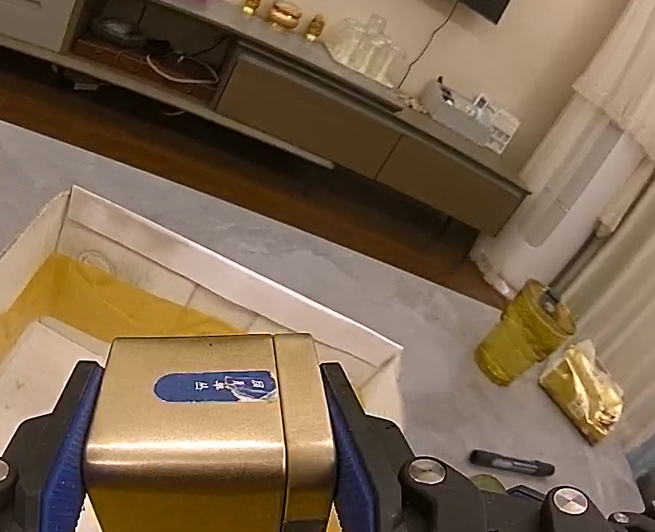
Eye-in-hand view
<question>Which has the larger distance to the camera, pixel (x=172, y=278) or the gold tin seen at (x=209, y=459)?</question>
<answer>pixel (x=172, y=278)</answer>
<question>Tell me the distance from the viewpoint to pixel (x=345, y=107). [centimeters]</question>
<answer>150.5cm</answer>
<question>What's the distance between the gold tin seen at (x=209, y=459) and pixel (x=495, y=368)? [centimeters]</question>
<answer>55.6cm</answer>
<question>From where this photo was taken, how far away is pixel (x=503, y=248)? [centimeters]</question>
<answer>197.1cm</answer>
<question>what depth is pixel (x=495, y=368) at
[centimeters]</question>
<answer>59.0cm</answer>
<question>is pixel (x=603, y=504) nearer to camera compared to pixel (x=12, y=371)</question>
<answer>no</answer>
